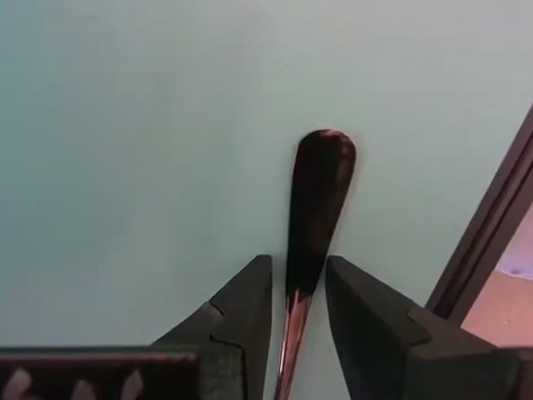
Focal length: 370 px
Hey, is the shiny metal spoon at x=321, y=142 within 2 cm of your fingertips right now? No.
